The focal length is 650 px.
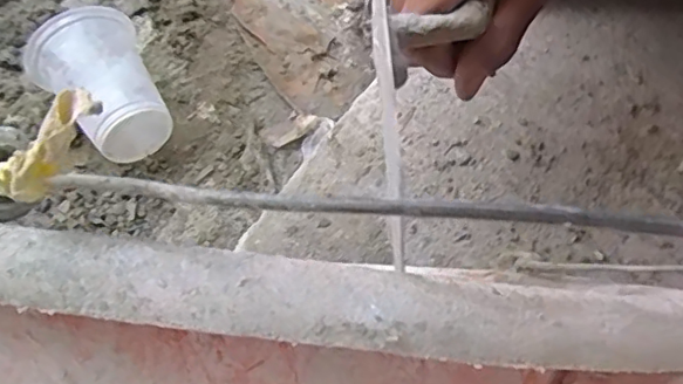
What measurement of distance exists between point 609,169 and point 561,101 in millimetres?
54

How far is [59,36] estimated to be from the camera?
1.620 feet

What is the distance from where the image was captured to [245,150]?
0.526m

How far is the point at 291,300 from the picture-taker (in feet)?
0.309

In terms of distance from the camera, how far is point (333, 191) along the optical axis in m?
0.402

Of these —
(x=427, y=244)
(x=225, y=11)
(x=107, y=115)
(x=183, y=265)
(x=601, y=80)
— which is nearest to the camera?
(x=183, y=265)

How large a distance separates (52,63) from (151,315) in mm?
461

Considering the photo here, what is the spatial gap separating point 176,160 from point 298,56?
143mm

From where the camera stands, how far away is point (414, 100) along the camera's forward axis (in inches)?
16.73

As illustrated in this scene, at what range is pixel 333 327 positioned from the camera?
94 millimetres

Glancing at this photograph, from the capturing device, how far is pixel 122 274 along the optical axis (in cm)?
9.6

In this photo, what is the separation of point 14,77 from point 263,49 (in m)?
0.214

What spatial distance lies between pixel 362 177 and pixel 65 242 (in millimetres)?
308

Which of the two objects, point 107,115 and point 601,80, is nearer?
point 601,80

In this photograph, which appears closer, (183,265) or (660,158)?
(183,265)

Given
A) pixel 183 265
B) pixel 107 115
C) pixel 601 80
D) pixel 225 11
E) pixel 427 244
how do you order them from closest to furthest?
pixel 183 265
pixel 427 244
pixel 601 80
pixel 107 115
pixel 225 11

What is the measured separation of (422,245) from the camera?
387mm

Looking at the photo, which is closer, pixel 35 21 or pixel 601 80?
pixel 601 80

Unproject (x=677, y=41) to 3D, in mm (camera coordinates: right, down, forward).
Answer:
(229, -103, 436)

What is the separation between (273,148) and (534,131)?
0.217 metres

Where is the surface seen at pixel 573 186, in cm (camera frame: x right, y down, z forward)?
(14.3, -0.3, 39.9)

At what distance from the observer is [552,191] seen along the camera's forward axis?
0.399 m

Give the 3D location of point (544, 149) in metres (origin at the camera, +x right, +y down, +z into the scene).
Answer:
(0.128, -0.027, 0.408)
